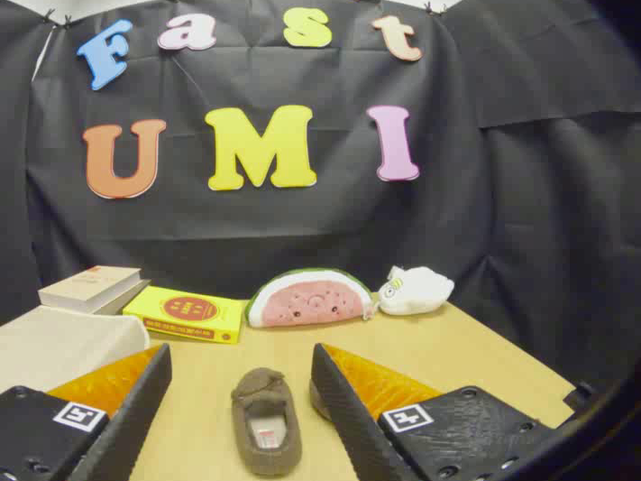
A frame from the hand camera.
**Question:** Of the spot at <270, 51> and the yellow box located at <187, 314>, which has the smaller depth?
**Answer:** the yellow box located at <187, 314>

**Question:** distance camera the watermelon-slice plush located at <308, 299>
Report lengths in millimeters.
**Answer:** 662 millimeters

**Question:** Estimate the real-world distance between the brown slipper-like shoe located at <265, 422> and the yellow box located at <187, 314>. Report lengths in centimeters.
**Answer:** 39.1 centimeters

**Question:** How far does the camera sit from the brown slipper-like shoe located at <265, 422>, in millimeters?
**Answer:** 280 millimeters

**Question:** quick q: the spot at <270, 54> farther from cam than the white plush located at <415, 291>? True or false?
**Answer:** true

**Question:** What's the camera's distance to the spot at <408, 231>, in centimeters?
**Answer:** 104.4 centimeters

